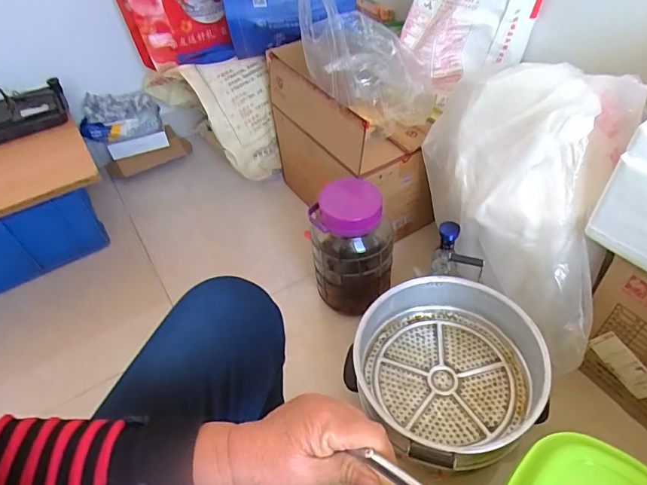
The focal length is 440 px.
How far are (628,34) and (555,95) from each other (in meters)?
0.578

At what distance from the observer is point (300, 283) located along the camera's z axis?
3.743 ft

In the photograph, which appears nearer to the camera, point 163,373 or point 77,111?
point 163,373

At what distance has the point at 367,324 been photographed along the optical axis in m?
0.821

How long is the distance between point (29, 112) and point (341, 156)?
2.779 feet

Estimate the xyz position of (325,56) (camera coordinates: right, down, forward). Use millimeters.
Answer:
(6, -386, 909)

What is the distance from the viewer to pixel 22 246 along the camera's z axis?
44.47 inches

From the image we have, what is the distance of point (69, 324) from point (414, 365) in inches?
35.02

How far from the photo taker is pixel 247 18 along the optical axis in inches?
42.87

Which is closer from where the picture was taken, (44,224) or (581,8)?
(581,8)

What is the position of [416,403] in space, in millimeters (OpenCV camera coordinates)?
(171, 292, 786)

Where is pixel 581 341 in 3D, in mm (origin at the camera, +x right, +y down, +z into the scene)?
(488, 188, 800)

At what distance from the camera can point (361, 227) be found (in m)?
0.862

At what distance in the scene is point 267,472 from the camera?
335 mm

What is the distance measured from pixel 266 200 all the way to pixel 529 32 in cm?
83.2

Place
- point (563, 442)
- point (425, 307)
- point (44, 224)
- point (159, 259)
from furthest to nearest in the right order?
1. point (159, 259)
2. point (44, 224)
3. point (425, 307)
4. point (563, 442)

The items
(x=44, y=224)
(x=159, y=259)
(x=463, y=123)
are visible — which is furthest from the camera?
(x=159, y=259)

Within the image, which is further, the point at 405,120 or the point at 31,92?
the point at 31,92

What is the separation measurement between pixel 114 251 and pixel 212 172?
384mm

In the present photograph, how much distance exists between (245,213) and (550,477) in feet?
3.392

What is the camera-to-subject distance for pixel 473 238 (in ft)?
2.916

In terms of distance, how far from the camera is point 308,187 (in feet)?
4.220

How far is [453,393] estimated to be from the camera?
31.28 inches
